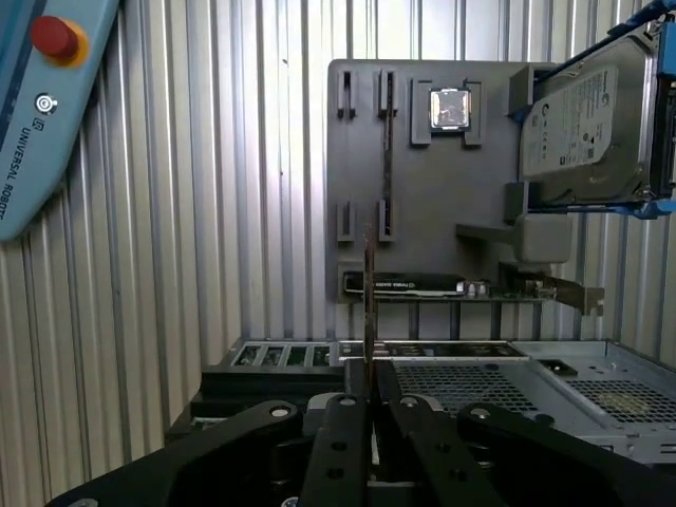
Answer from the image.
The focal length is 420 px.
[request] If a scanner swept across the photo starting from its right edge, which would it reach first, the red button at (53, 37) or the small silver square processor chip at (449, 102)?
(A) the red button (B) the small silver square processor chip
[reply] (B)
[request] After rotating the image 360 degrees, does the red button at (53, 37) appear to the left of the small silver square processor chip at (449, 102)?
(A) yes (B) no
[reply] (A)
